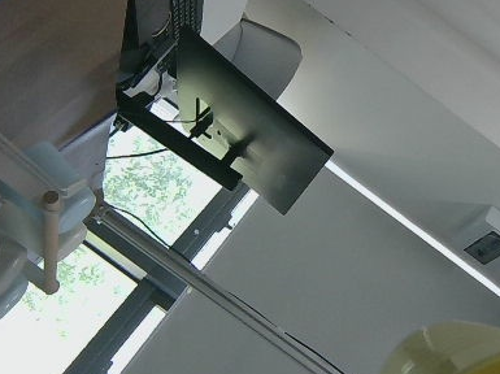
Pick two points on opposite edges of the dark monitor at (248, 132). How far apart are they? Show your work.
Actual span ≈ 31.6 cm
Endpoints: (175, 70), (308, 183)
Span in pixels = √((308 − 175)² + (183 − 70)²) = 175 px
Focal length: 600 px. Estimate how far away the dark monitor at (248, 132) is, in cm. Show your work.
Distance = focal length × actual span / span in pixels = 600 × 31.6 / 175 = 108.3 cm
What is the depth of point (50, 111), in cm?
82.4
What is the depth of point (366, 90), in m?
2.504
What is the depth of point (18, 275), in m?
0.653
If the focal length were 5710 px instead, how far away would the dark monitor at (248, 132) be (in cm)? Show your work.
Distance = focal length × actual span / span in pixels = 5710 × 31.6 / 175 = 1031.1 cm
